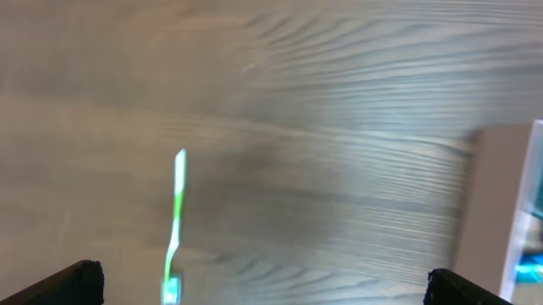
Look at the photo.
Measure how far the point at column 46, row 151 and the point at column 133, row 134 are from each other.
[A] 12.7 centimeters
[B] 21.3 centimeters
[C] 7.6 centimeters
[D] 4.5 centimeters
[A]
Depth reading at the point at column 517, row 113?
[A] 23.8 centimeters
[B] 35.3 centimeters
[B]
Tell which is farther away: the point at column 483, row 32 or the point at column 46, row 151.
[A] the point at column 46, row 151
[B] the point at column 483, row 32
[A]
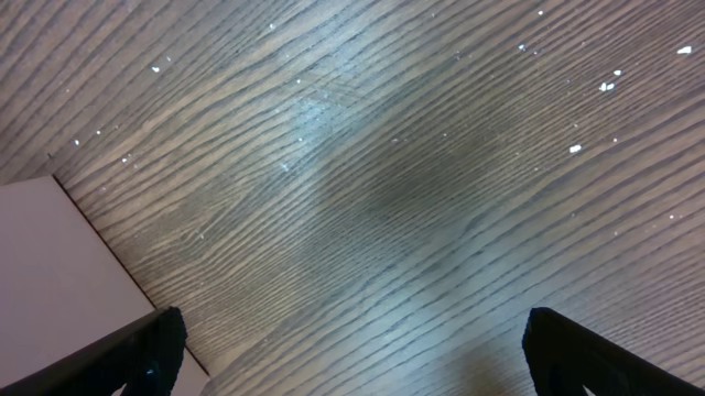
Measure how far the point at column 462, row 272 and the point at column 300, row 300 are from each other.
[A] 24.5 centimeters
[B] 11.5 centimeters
[B]
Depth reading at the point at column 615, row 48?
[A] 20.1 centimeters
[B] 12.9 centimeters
[A]
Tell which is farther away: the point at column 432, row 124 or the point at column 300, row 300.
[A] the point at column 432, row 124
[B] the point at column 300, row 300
[B]
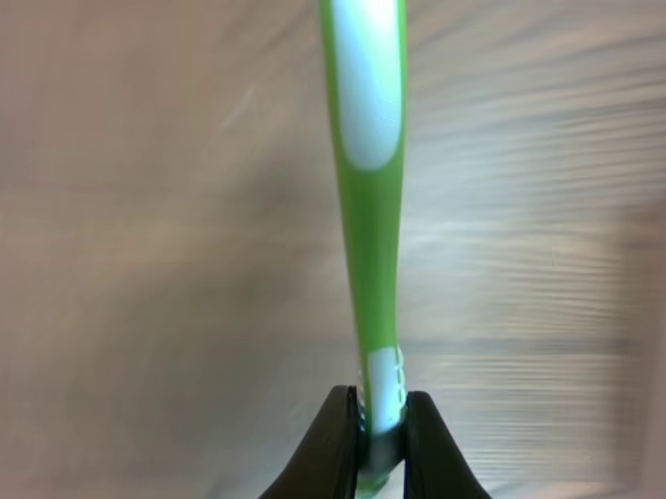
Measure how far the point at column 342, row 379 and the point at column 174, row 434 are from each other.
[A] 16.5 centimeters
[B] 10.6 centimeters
[B]
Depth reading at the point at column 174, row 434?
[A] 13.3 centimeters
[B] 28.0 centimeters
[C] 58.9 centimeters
[B]
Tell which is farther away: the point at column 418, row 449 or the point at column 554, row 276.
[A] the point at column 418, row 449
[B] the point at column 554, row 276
[B]
